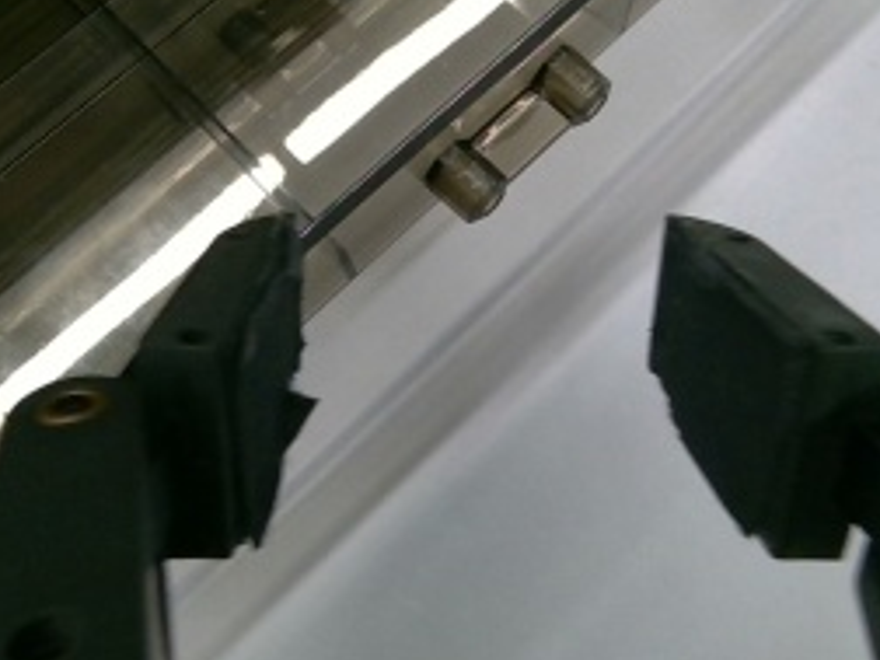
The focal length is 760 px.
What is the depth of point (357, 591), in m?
0.15
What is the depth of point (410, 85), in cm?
19.1
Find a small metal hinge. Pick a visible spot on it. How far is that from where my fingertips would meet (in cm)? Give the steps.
Where the fingertips would meet: pixel (491, 316), depth ≈ 11.4 cm
Small metal hinge: pixel (522, 130), depth ≈ 13.0 cm
Ahead = object depth - fingertip depth = 13.0 - 11.4 = 1.6 cm
Right of the fingertips ≈ 0.7 cm
Down from the fingertips ≈ -3.1 cm
Straight-line distance = √(ahead² + right² + down²) = √(1.6² + 0.7² + (-3.1)²) = 3.6 cm
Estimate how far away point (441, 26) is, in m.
0.20
